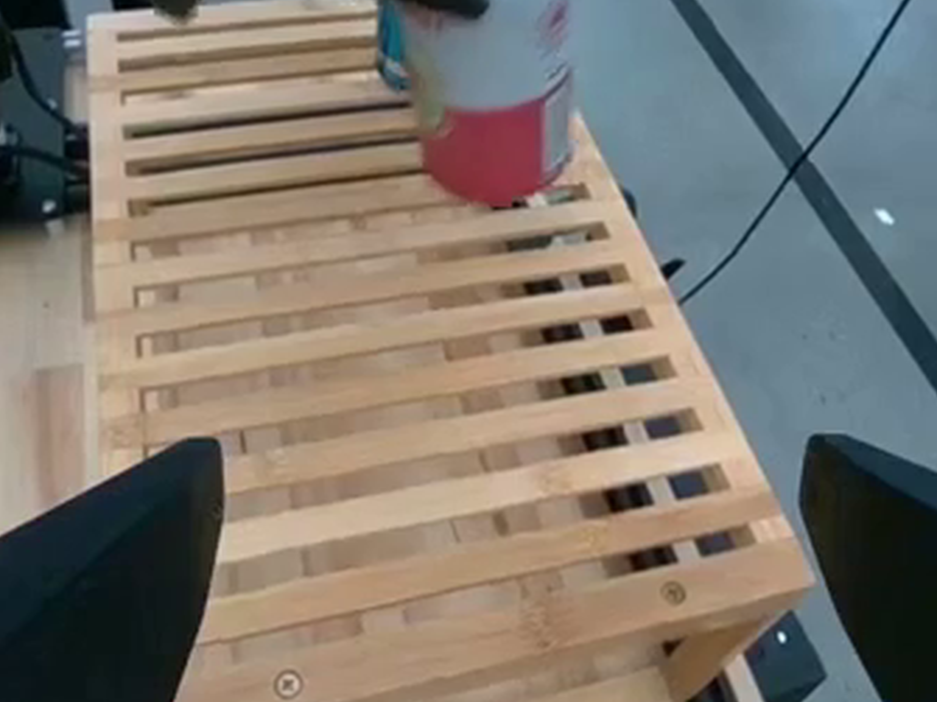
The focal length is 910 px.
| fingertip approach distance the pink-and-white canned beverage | 9.6 inches. |
